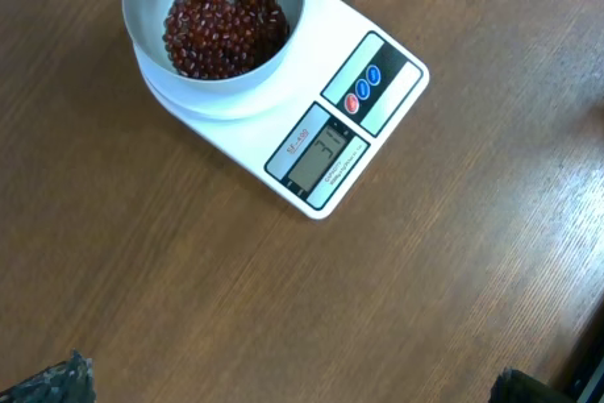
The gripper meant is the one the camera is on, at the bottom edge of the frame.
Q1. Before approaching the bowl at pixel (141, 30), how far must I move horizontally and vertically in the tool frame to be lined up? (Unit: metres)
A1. 0.107 metres left, 0.071 metres up.

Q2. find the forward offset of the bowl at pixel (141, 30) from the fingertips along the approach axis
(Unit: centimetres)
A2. 25.1 centimetres.

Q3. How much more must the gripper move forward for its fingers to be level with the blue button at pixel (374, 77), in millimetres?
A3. 289 millimetres.

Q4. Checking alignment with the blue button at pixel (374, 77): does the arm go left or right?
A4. Right.

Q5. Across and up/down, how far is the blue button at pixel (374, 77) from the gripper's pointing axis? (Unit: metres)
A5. 0.060 metres right, 0.038 metres up.

